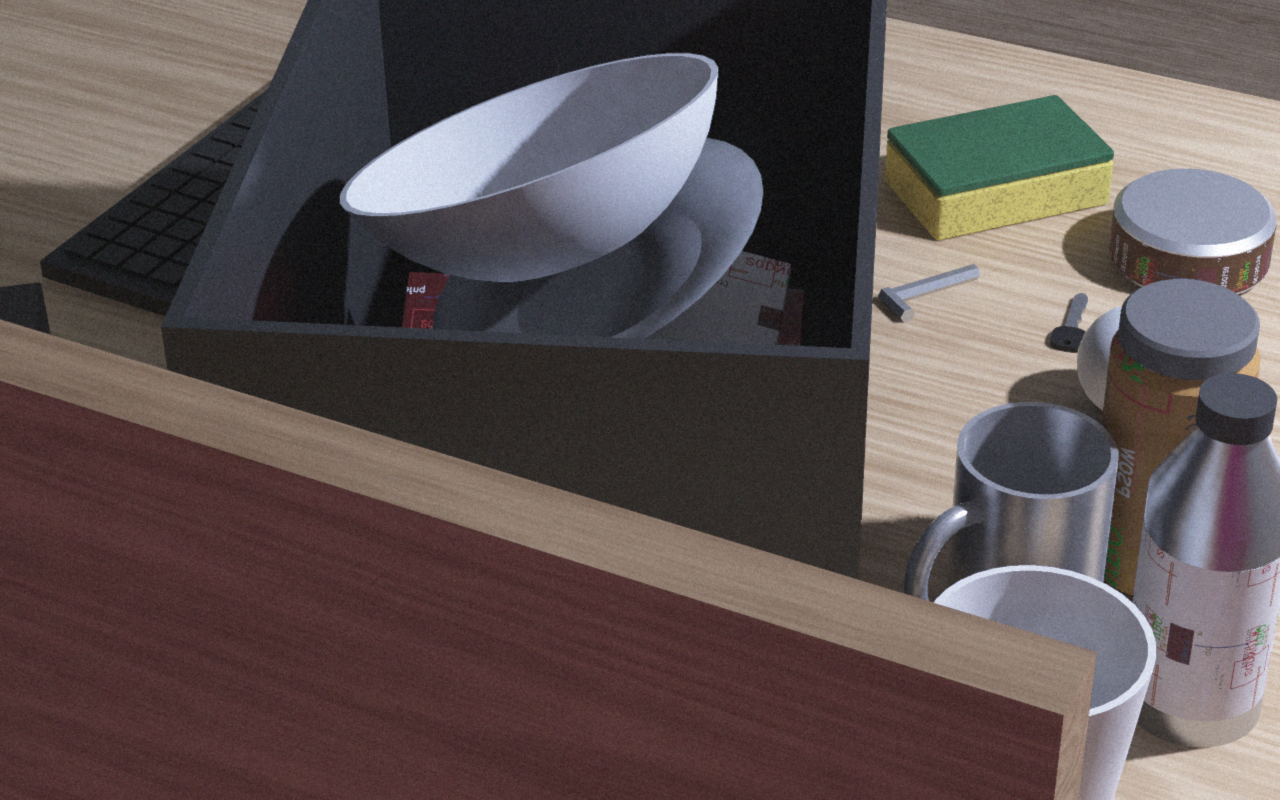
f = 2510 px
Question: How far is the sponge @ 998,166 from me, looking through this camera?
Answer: 1.36 m

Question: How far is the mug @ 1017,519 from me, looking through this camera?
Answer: 1.05 m

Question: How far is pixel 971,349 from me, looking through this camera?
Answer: 1.29 m

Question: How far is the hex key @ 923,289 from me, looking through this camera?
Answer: 1.32 m

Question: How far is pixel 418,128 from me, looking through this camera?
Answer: 1.30 m

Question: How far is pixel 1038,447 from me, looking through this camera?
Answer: 1.10 m

